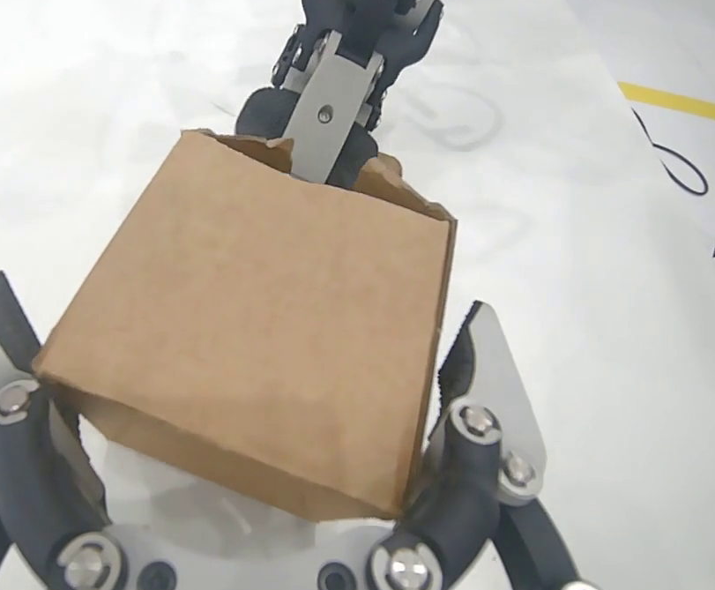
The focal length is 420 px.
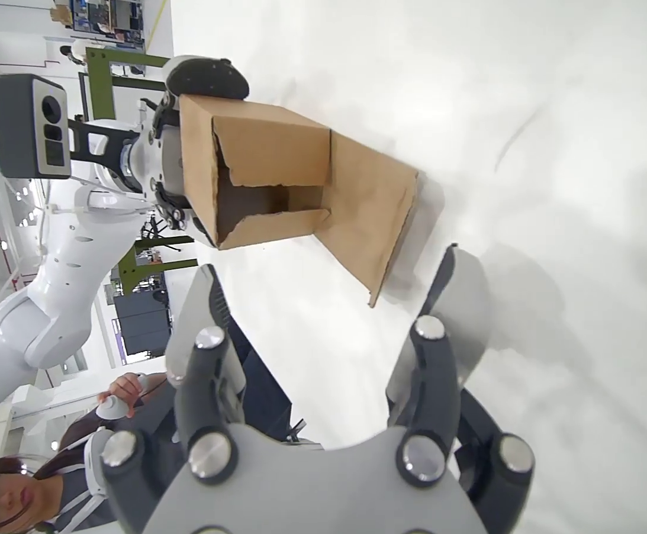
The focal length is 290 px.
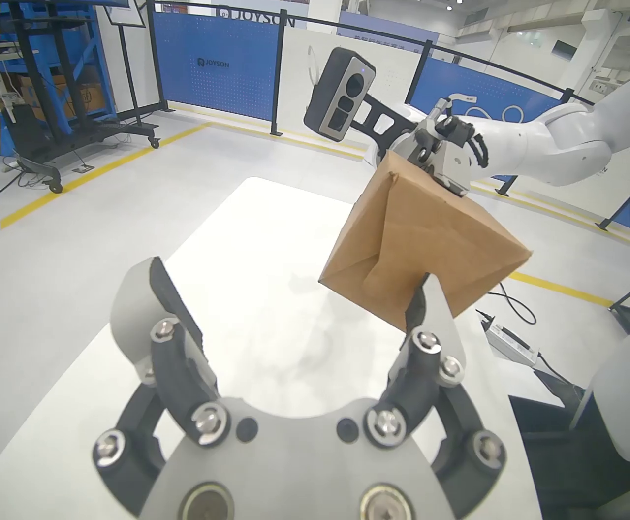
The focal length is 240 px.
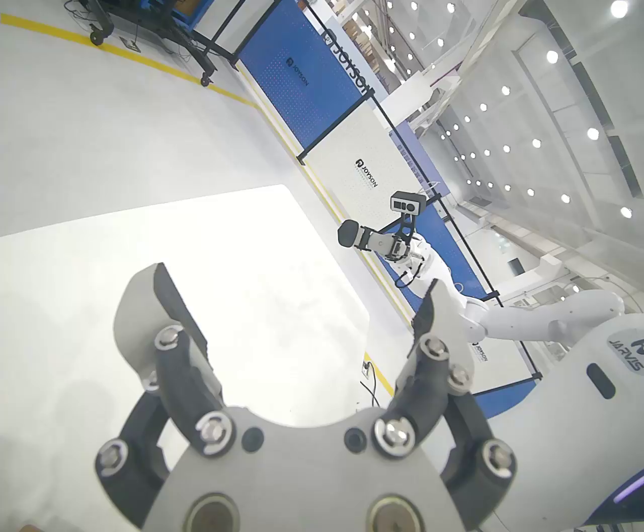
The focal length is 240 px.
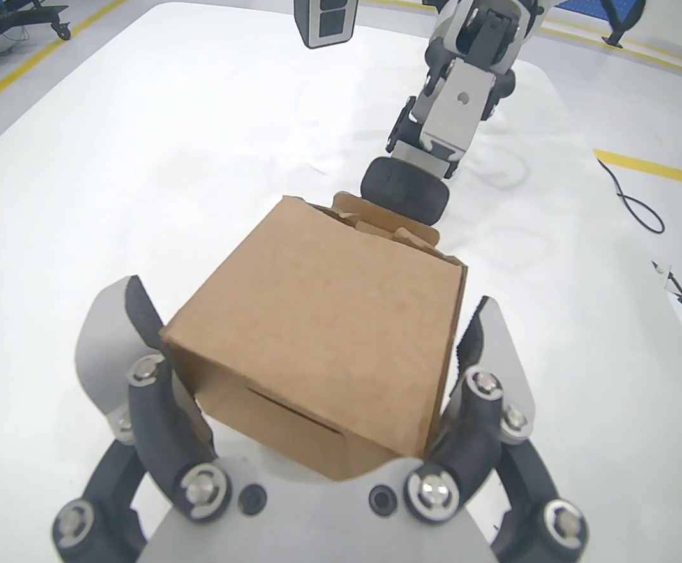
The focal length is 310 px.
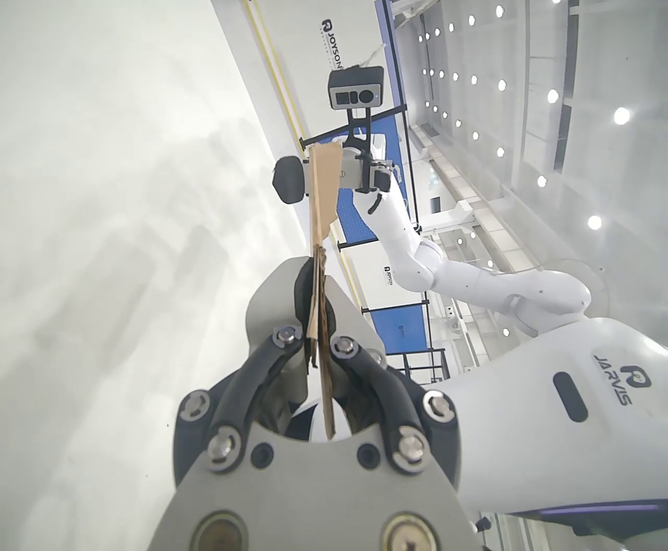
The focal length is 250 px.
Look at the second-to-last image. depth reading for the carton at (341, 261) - 0.112m
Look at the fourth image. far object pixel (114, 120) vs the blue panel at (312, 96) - The blue panel at (312, 96)
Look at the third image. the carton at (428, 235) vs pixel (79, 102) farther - Pixel (79, 102)
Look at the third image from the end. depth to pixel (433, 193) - 2.877m
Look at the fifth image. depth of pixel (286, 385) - 0.085m
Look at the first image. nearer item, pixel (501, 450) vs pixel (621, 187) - Pixel (501, 450)
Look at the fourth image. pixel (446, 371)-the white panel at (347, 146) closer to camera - Pixel (446, 371)
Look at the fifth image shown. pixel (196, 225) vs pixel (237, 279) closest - Pixel (237, 279)
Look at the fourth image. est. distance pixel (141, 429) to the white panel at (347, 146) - 3.380m
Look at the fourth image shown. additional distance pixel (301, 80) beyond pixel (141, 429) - 2.796m
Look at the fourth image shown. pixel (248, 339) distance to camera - 0.416m
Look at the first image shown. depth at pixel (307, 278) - 0.099m
